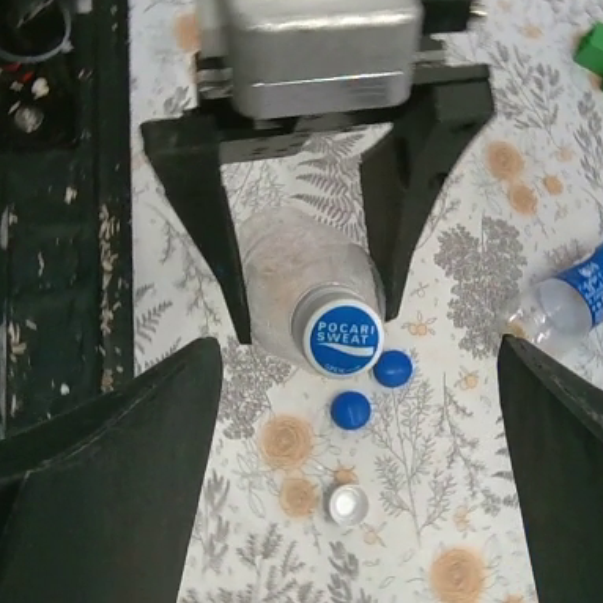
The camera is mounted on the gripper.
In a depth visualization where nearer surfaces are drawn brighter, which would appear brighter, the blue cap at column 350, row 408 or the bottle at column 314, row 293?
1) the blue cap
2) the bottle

2

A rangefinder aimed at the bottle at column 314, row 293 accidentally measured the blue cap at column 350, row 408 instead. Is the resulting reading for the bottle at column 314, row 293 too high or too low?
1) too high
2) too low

1

